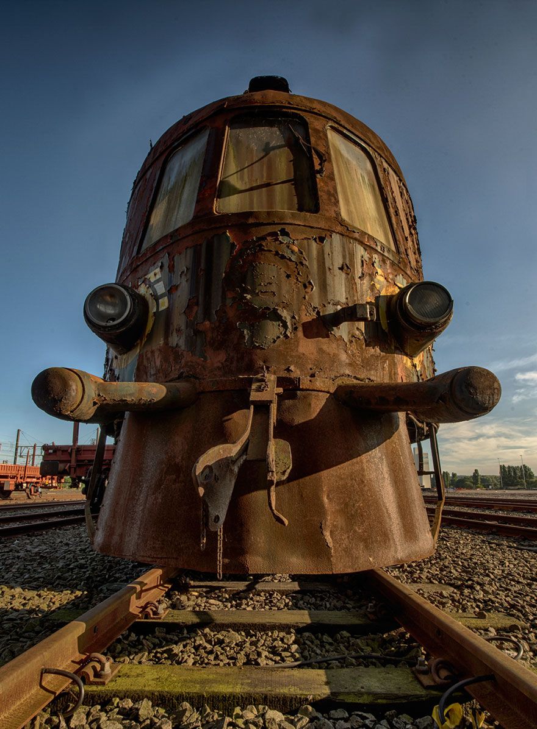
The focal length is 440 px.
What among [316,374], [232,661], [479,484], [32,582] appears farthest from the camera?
[479,484]

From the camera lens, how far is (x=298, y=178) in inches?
129

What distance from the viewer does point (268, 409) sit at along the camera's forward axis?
2453 millimetres

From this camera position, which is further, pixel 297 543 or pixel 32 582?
pixel 32 582

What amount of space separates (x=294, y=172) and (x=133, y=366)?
1.90 meters

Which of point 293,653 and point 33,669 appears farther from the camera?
point 293,653

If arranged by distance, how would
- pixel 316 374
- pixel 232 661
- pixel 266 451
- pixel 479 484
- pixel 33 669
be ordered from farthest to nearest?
pixel 479 484
pixel 316 374
pixel 266 451
pixel 232 661
pixel 33 669

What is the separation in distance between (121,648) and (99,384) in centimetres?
121

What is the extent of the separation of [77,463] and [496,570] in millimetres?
13135

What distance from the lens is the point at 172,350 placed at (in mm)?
2969

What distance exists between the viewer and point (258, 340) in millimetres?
2736

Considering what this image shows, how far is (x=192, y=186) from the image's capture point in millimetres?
3451

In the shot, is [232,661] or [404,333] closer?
[232,661]

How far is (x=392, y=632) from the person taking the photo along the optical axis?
215cm

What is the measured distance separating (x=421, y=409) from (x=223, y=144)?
2.51 metres

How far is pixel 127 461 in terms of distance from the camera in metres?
2.88

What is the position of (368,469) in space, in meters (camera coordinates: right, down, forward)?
(0.60, 0.63, 2.62)

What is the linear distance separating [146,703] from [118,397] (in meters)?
1.33

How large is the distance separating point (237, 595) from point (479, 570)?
2.15 metres

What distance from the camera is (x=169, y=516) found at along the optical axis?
248 cm

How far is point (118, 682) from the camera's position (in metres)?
1.58

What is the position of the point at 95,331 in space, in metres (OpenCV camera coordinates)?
(-1.25, -0.24, 3.17)

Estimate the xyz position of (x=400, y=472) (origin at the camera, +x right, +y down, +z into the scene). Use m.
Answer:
(0.84, 0.69, 2.82)
